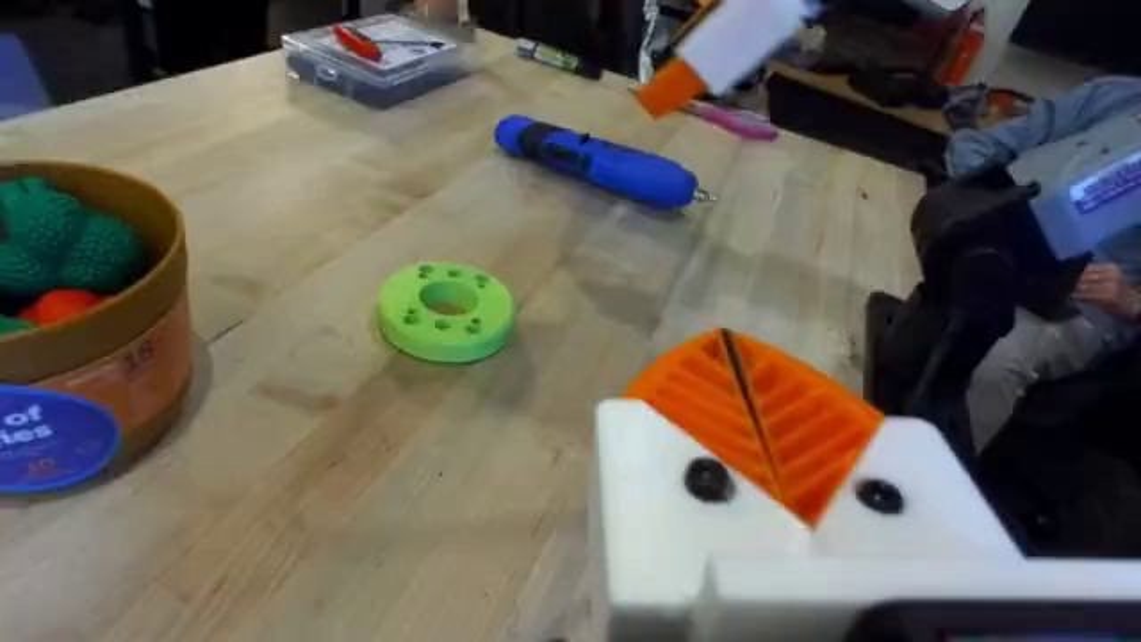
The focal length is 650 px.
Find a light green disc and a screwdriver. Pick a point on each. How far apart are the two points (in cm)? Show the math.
Light green disc: pixel (446, 305), depth ≈ 43.9 cm
Screwdriver: pixel (644, 177), depth ≈ 61.2 cm
Difference in the image plane ≈ 20.0 cm
Depth difference = 61.2 - 43.9 = 17.3 cm
Distance = √(difference in the image plane² + depth difference²) = √(20.0² + 17.3²) = 26.4 cm
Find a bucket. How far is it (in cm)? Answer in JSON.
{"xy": [109, 357], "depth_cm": 26.1}
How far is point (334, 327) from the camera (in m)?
0.413
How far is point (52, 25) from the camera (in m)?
2.721
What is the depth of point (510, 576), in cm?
30.3
